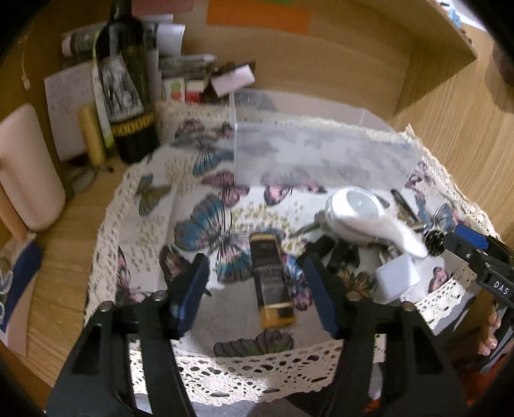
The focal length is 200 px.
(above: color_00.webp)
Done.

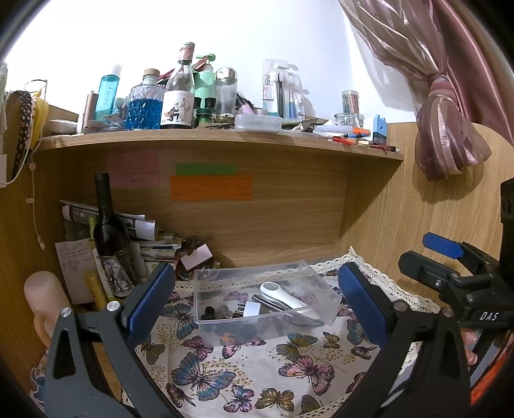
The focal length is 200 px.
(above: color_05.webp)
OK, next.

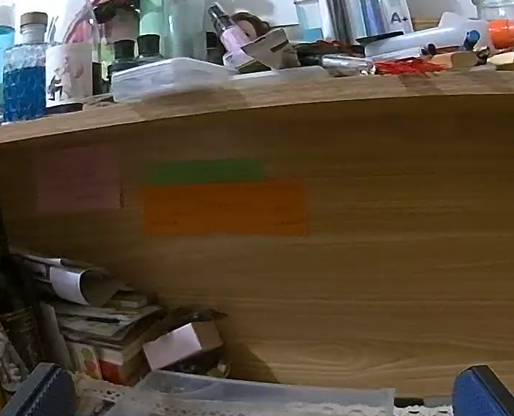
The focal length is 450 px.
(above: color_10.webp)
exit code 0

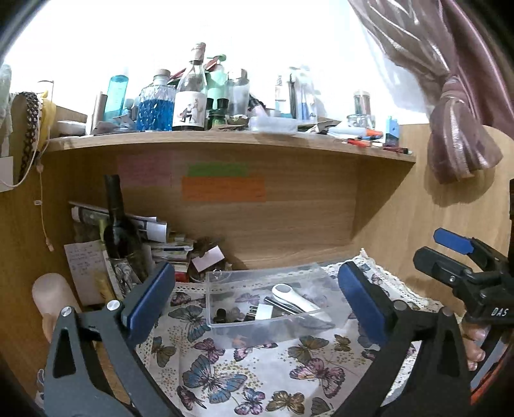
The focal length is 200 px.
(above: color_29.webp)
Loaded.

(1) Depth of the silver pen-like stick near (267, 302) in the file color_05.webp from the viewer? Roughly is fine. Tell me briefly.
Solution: Depth: 392 millimeters.
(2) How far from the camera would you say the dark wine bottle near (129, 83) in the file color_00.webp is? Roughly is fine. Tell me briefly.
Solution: Roughly 164 millimeters.
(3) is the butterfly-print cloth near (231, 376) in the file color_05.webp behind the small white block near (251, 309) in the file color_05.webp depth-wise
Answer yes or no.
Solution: No
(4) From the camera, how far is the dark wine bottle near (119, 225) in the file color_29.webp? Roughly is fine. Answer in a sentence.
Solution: It's 270 millimeters away.
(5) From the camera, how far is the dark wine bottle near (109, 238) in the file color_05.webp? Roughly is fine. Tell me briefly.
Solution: Roughly 259 millimeters from the viewpoint.
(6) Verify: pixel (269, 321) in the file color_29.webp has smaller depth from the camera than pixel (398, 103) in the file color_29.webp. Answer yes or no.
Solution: Yes
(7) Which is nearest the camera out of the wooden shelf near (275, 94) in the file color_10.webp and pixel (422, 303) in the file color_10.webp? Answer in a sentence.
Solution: The wooden shelf near (275, 94) in the file color_10.webp is nearer.
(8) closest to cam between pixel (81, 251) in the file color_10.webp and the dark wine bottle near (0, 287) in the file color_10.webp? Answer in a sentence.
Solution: The dark wine bottle near (0, 287) in the file color_10.webp is nearer the lens.
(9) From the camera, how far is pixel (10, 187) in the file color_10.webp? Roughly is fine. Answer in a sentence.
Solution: It's 616 millimeters away.
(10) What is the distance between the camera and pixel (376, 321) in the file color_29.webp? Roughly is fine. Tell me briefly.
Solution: Depth: 61 millimeters.
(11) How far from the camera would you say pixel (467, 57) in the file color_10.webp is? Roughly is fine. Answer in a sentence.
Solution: Pixel (467, 57) in the file color_10.webp sits about 255 millimeters away.
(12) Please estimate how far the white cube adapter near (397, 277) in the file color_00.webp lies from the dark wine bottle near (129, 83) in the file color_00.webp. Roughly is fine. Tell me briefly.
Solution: 335 millimeters
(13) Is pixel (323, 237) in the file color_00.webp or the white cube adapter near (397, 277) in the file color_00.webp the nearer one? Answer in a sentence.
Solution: That would be the white cube adapter near (397, 277) in the file color_00.webp.
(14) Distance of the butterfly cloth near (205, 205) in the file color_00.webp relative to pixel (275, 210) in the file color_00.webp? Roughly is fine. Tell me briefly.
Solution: Somewhere around 69 millimeters.
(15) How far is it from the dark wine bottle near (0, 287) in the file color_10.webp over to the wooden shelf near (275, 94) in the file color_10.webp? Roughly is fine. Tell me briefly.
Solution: ~349 millimeters
